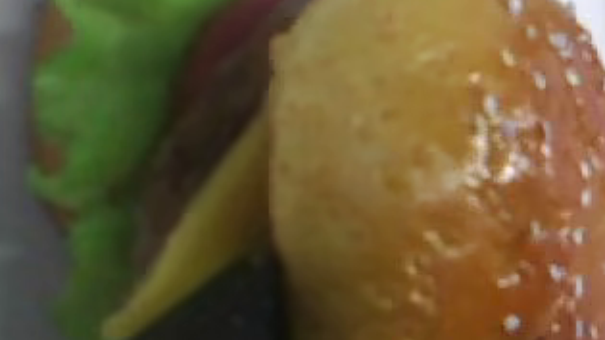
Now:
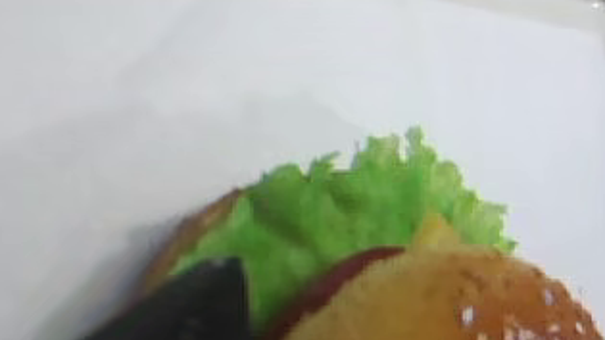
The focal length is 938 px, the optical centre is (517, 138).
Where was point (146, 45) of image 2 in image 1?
out of view
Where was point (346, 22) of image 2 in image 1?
out of view
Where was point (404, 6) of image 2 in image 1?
out of view
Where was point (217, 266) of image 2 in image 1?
on the gripper
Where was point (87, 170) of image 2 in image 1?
out of view
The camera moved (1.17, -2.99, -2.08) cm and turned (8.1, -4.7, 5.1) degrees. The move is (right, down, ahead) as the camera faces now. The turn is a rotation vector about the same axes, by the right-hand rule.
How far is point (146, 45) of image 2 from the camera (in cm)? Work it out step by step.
In image 1: out of view, so can't triangulate
Depth ≈ 19.3 cm
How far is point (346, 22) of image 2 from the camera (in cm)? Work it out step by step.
In image 1: out of view, so can't triangulate
Depth ≈ 23.7 cm
